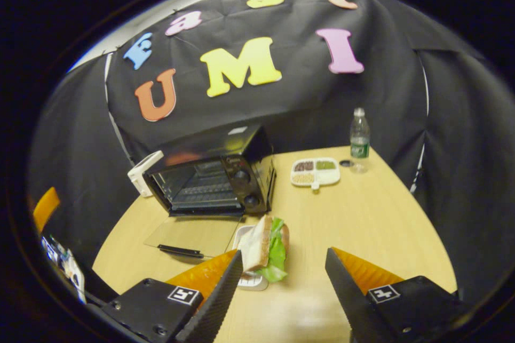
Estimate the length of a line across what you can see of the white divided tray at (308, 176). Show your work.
Actual span ≈ 16.0 cm
Edge pixels: (290, 175), (339, 172)
Span in the image = √((339 − 290)² + (175 − 172)²) = 49 px
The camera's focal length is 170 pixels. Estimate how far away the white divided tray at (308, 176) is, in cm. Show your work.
Distance = focal length × actual span ÷ span in the image = 170 × 16.0 ÷ 49 = 55.5 cm
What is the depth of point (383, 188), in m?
0.427
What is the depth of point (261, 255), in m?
0.223
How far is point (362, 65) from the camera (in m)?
0.513
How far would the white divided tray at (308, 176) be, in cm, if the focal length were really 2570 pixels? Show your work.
Distance = focal length × actual span ÷ span in the image = 2570 × 16.0 ÷ 49 = 839.2 cm
